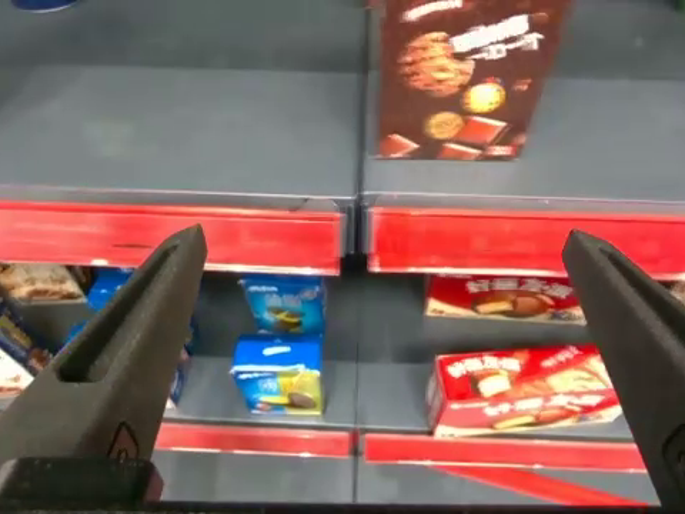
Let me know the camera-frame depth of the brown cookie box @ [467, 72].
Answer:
Estimated at 0.260 metres.
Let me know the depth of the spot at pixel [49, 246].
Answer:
Estimated at 0.297 metres.
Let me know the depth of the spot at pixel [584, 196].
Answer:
Estimated at 0.288 metres.
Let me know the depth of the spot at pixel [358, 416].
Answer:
Estimated at 0.601 metres.
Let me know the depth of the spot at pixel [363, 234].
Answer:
Estimated at 0.293 metres.
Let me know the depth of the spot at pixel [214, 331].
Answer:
Estimated at 0.668 metres.
